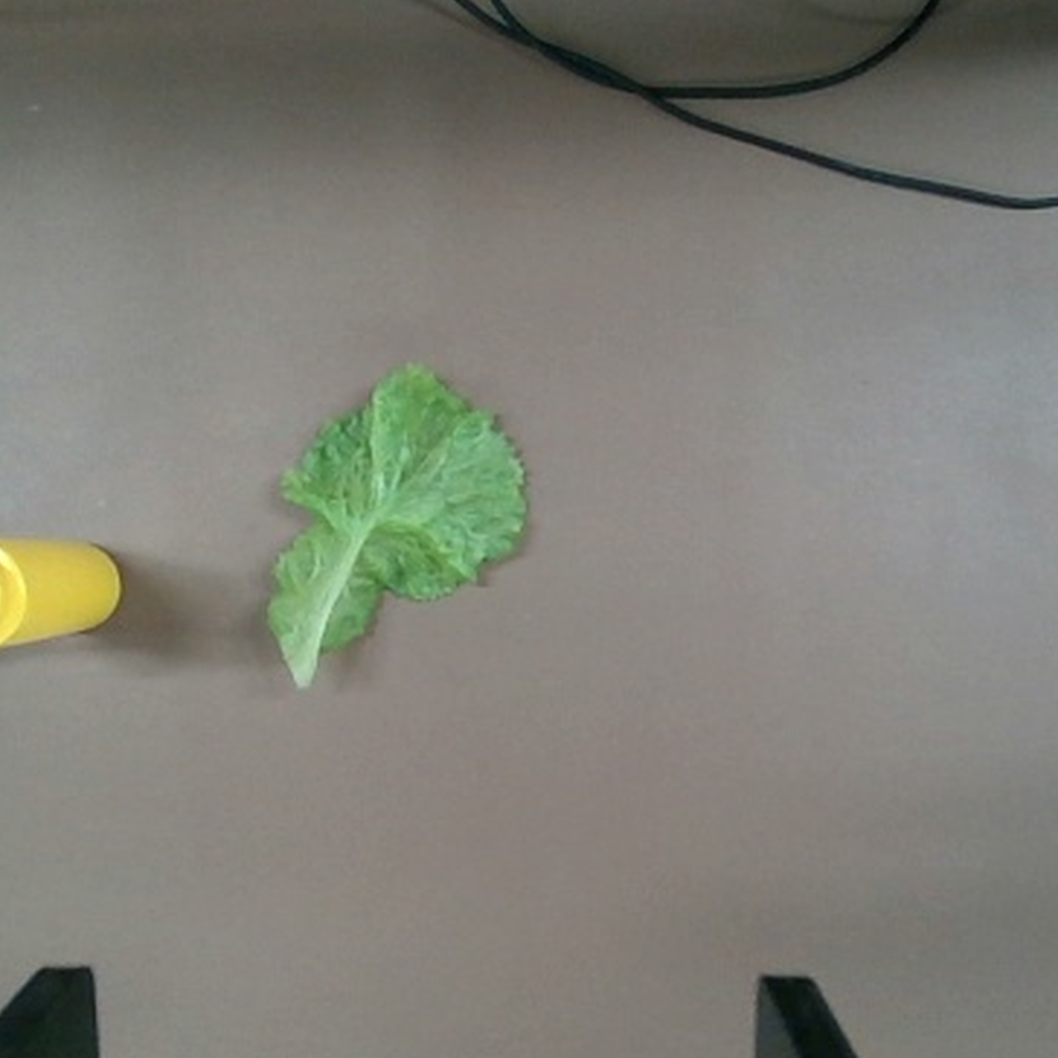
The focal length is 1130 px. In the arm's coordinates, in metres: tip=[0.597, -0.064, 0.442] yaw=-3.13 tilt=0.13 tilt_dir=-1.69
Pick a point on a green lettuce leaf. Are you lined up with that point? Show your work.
Green lettuce leaf: at (408, 483)
Spot straight below the gripper: (469, 712)
Offset right in the image ≈ -0.030 m
Offset up in the image ≈ 0.121 m
Image right, in the arm's axes = (cos(yaw), sin(yaw)) = (cos(-3.13), sin(-3.13)) = (-1.000, -0.012)
Image up, in the arm's axes = (-sin(yaw), cos(yaw)) = (0.012, -1.000)
Move = offset right * image right + offset up * image up = -0.030 * (-1.000, -0.012) + 0.121 * (0.012, -1.000) = (0.031, -0.121) m
Target = tip + move = (0.597, -0.064) + (0.031, -0.121) = (0.628, -0.185) m
Length of the move = sqrt(0.031^2 + (-0.121)^2) = 0.125 m
Lined up (within 0.02 m)? 0.125 >= 0.02, so no
